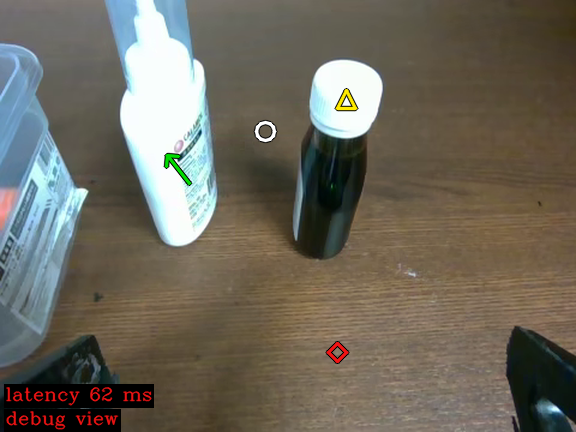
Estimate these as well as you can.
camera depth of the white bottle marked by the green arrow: 17.8cm
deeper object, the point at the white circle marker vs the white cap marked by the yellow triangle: the point at the white circle marker
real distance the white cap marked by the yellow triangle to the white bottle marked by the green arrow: 8.4cm
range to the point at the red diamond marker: 20.6cm
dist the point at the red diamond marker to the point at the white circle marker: 17.8cm
